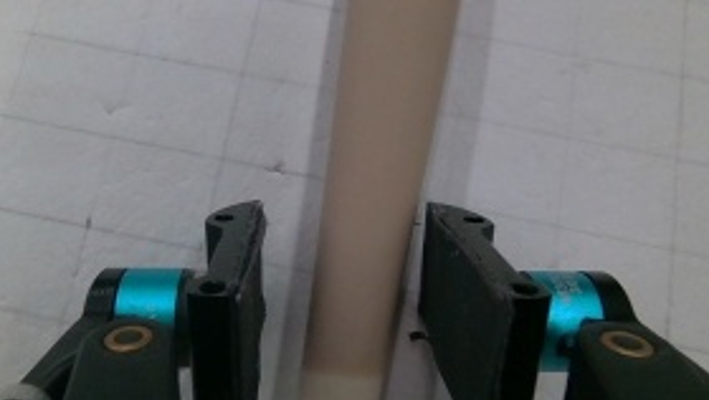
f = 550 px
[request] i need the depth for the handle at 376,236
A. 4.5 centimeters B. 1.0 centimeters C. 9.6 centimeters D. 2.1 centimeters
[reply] C
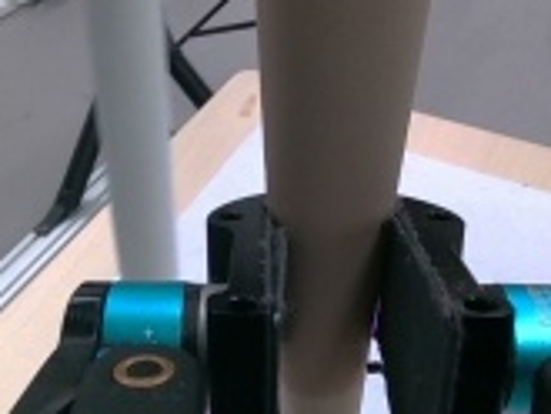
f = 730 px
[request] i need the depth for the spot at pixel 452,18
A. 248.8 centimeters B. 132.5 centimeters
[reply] A
